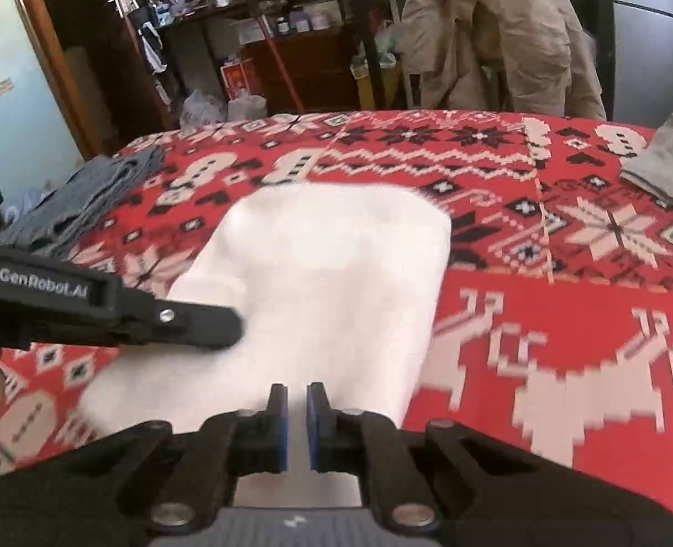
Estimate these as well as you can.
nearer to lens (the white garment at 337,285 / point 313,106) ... white garment at 337,285
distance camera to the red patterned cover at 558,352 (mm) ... 196
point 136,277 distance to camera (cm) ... 32
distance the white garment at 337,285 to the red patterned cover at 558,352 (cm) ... 13
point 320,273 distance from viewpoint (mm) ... 210
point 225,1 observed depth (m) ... 1.63
